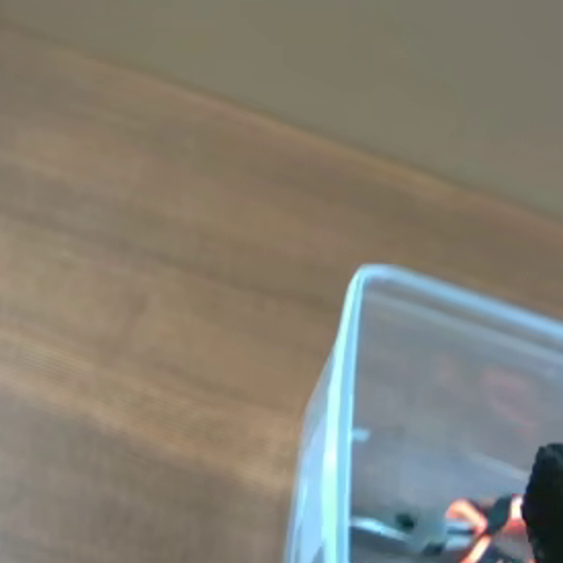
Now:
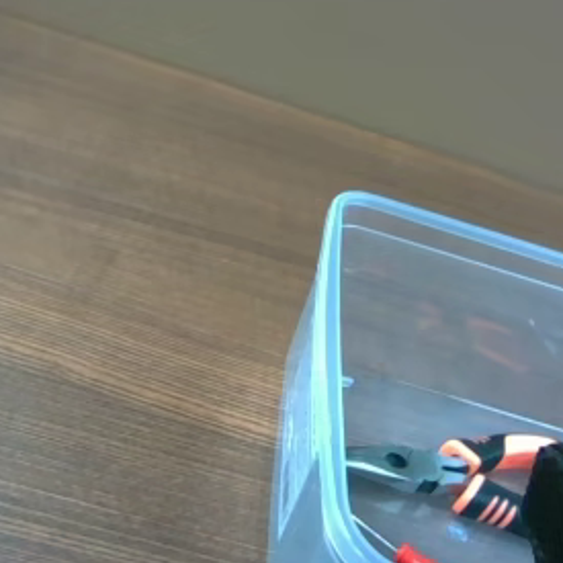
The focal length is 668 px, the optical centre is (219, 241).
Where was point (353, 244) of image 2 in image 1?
[372, 314]
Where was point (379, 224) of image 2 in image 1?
[400, 296]
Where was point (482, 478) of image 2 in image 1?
[487, 541]
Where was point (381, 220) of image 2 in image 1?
[402, 293]
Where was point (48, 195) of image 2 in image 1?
[84, 238]
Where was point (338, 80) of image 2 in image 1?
[371, 116]
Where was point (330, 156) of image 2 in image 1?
[359, 194]
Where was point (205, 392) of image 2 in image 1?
[226, 445]
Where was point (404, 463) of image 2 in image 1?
[412, 524]
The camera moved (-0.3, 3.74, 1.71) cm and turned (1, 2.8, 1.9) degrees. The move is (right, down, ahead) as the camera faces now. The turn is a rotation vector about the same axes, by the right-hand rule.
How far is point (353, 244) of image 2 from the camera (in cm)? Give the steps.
Same point in image 1: (372, 314)
Lens distortion: small
Without the rotation = (372, 314) rotated by (-1, -2.8, -1.9) degrees = (341, 320)
Shift in y = 320 - 244 = 76 px
Pixels from centre = 320 - 241 = 79 px
Depth = (focal length * move down - pixels from centre * move ahead) / shift = (668 * 3.74 - 79 * 1.71) / 76 = (2498.32 - 135.09) / 76 = 2363.23 / 76 = 31.1 cm
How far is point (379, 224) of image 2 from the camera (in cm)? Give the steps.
Same point in image 1: (400, 296)
Lens distortion: small
Without the rotation = (400, 296) rotated by (-1, -2.8, -1.9) degrees = (368, 302)
Shift in y = 302 - 224 = 78 px
Pixels from centre = 302 - 241 = 61 px
Depth = (focal length * move down - pixels from centre * move ahead) / shift = (668 * 3.74 - 61 * 1.71) / 78 = (2498.32 - 104.31) / 78 = 2394.01 / 78 = 30.7 cm
